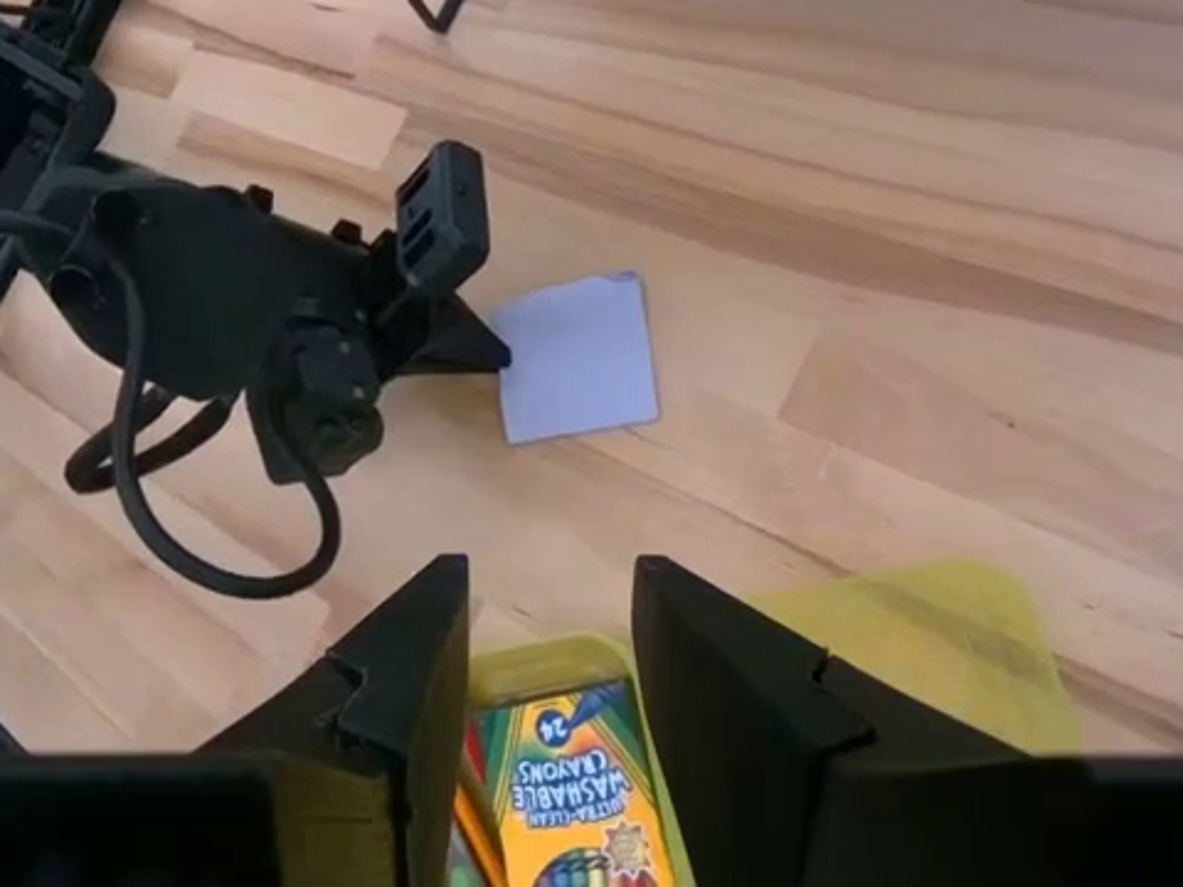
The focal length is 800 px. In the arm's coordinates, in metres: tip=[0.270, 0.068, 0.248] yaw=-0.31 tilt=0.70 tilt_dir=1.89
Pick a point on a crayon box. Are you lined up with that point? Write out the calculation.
Crayon box: at (563, 794)
Going straight down, the gripper lands at: (787, 599)
Gap right in the picture ~ -0.090 m
Gap up in the picture ~ -0.080 m
Picture right, in the arm's axes = (cos(yaw), sin(yaw)) = (cos(-0.31), sin(-0.31)) = (0.952, -0.305)
Picture up, in the arm's axes = (-sin(yaw), cos(yaw)) = (0.305, 0.952)
Move = gap right * picture right + gap up * picture up = -0.090 * (0.952, -0.305) + (-0.080) * (0.305, 0.952) = (-0.110, -0.049) m
Goal = tip + move = (0.270, 0.068) + (-0.110, -0.049) = (0.160, 0.019) m
Length of the move = sqrt((-0.110)**2 + (-0.049)**2) = 0.120 m
Lined up (within 0.02 m)? 0.120 >= 0.02, so no
